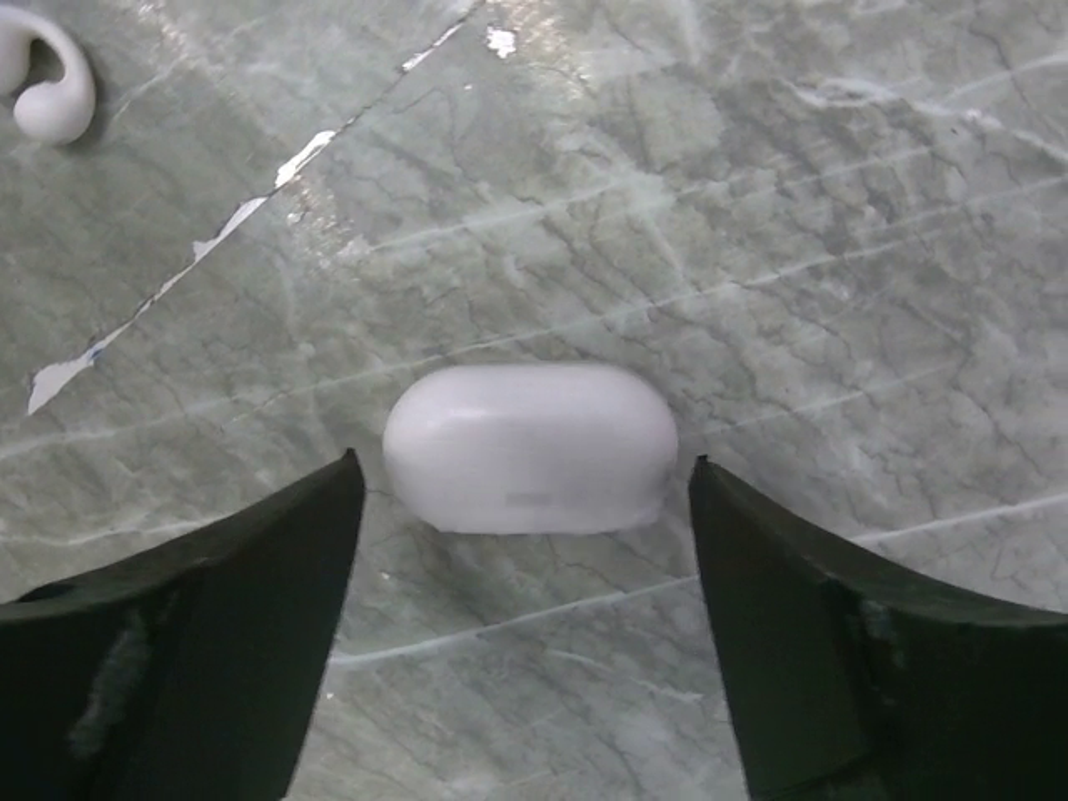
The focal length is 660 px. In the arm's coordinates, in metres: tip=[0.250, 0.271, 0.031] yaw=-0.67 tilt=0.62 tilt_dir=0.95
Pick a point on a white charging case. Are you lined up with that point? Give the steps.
White charging case: at (531, 436)
Spot straight below the gripper: (522, 478)
Error right in the picture ≈ 0.002 m
Error up in the picture ≈ 0.010 m
Picture right, in the arm's axes = (cos(yaw), sin(yaw)) = (cos(-0.67), sin(-0.67)) = (0.784, -0.621)
Picture up, in the arm's axes = (-sin(yaw), cos(yaw)) = (0.621, 0.784)
Move = error right × picture right + error up × picture up = 0.002 × (0.784, -0.621) + 0.010 × (0.621, 0.784) = (0.008, 0.007) m
New position = tip + move = (0.250, 0.271) + (0.008, 0.007) = (0.258, 0.278) m
Length of the move = √(0.008² + 0.007²) = 0.011 m
Lined up (within 0.02 m)? 0.011 < 0.02, so yes
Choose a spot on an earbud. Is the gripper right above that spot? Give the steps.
Earbud: at (47, 92)
Spot straight below the gripper: (522, 478)
Error right in the picture ≈ -0.103 m
Error up in the picture ≈ 0.083 m
Picture right, in the arm's axes = (cos(yaw), sin(yaw)) = (cos(-0.67), sin(-0.67)) = (0.784, -0.621)
Picture up, in the arm's axes = (-sin(yaw), cos(yaw)) = (0.621, 0.784)
Move = error right × picture right + error up × picture up = -0.103 × (0.784, -0.621) + 0.083 × (0.621, 0.784) = (-0.029, 0.129) m
New position = tip + move = (0.250, 0.271) + (-0.029, 0.129) = (0.221, 0.400) m
Length of the move = √((-0.029)² + 0.129²) = 0.132 m
Lined up (within 0.02 m)? 0.132 ≥ 0.02, so no
